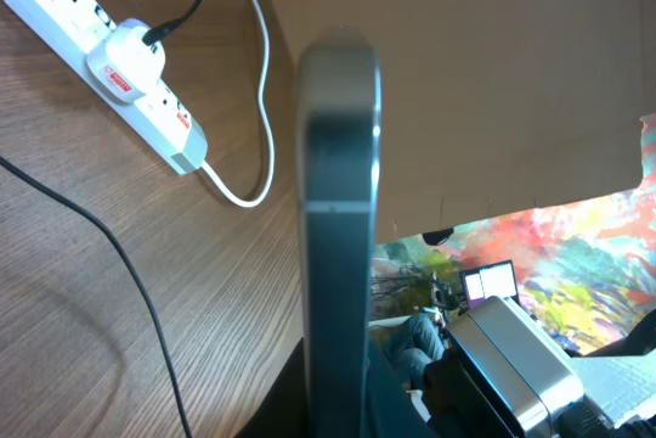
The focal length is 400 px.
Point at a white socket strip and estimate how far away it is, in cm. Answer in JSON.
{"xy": [71, 23], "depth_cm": 31.0}
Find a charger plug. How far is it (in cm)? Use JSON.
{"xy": [125, 62], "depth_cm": 31.5}
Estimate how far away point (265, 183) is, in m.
0.613
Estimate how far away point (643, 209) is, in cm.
230.6
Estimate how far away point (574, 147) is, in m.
0.823
